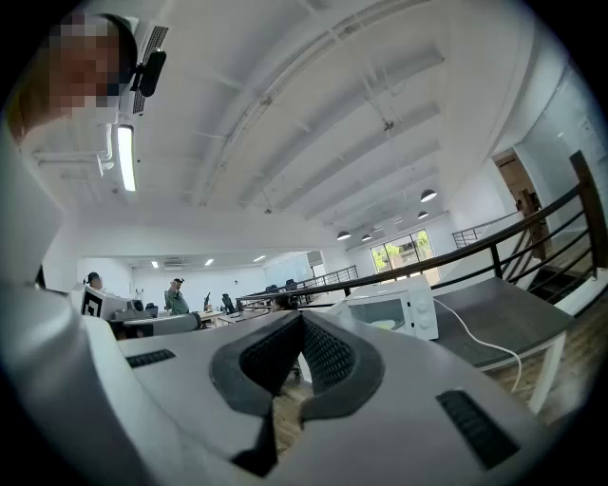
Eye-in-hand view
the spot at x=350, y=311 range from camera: 810 millimeters
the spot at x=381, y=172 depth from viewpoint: 4547 millimeters
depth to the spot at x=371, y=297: 723 millimeters
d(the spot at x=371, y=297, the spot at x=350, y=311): 175 millimeters
